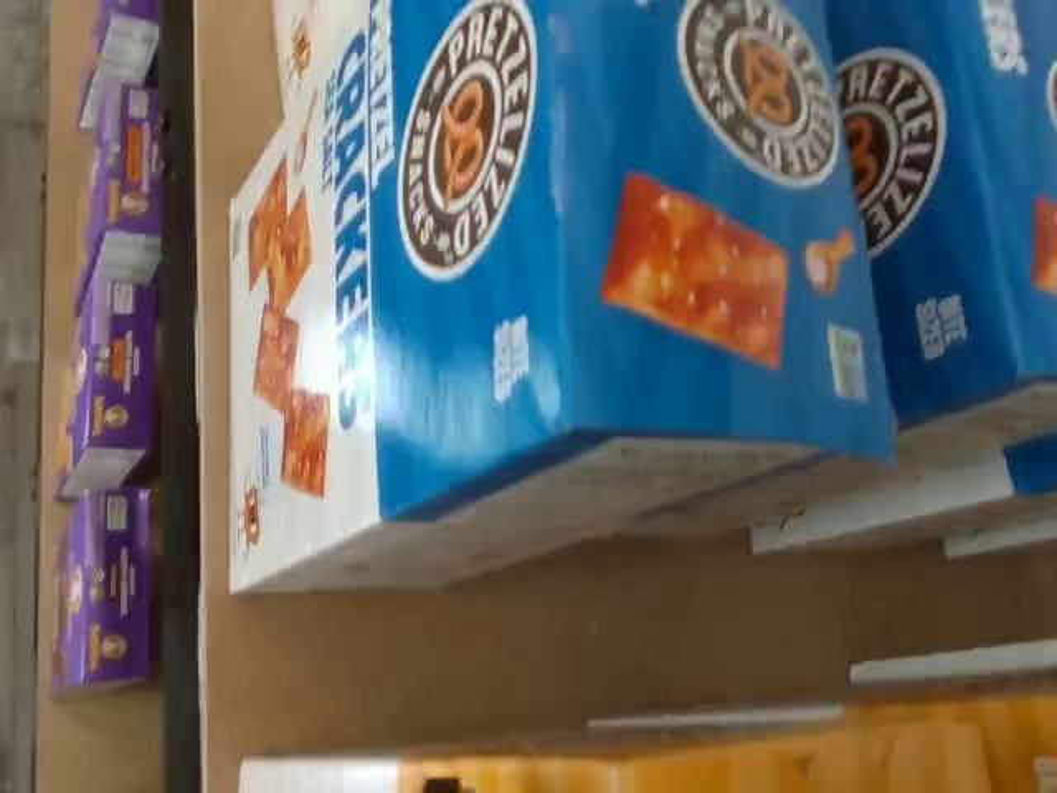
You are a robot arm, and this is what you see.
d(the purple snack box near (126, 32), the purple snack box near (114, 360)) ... 0.315 m
